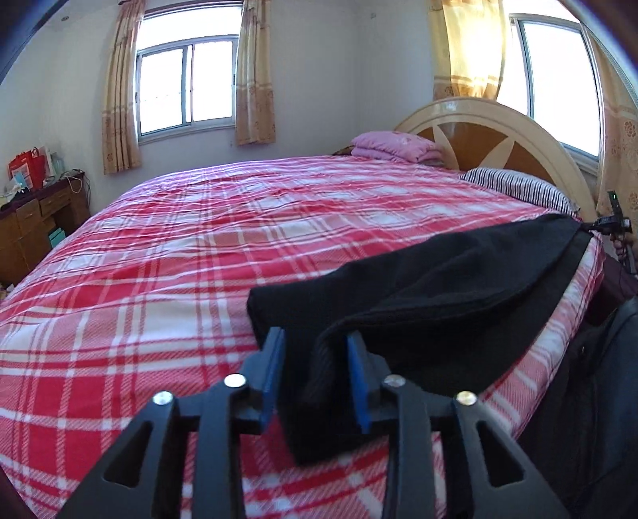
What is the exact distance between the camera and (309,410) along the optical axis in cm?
10.2

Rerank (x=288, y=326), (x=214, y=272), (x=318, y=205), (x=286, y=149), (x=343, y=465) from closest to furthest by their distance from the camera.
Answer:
(x=343, y=465) < (x=288, y=326) < (x=214, y=272) < (x=318, y=205) < (x=286, y=149)

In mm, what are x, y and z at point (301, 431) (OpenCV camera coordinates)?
(-5, 77, 101)

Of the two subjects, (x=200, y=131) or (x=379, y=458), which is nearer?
(x=379, y=458)

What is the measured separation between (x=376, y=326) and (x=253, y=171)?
911 mm

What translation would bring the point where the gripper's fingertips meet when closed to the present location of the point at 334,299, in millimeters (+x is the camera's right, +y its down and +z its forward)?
(15, -17, 30)

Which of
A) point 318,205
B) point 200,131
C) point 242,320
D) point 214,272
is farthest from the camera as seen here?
point 200,131

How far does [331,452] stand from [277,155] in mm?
2425

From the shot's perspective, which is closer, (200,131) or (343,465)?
(343,465)

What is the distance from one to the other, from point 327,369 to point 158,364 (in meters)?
0.108

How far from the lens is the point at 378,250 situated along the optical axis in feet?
0.944

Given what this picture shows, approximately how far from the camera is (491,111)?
911 millimetres

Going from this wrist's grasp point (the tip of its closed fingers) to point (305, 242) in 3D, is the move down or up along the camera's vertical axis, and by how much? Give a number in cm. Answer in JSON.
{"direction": "up", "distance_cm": 7.2}

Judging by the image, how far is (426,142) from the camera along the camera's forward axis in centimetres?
126.8

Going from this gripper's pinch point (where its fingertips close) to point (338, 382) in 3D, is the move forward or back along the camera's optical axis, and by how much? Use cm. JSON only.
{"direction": "back", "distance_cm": 2.5}

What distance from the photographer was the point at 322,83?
1951mm

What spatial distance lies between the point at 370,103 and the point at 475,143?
4.355 feet

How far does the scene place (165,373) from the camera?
0.401 feet

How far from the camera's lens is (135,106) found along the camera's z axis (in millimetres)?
1388

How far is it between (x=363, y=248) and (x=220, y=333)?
0.642 ft

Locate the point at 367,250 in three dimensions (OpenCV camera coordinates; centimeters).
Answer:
(6.7, -2.7, 29.0)

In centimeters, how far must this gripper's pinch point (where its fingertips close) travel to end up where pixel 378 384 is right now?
6.0

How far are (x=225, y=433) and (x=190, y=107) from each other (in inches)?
98.96

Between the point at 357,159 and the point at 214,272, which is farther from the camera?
the point at 357,159

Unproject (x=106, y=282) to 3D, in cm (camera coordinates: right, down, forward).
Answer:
(-21.5, 1.1, 18.9)

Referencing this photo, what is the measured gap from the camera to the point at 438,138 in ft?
4.567

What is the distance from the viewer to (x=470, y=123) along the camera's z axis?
109.6 cm
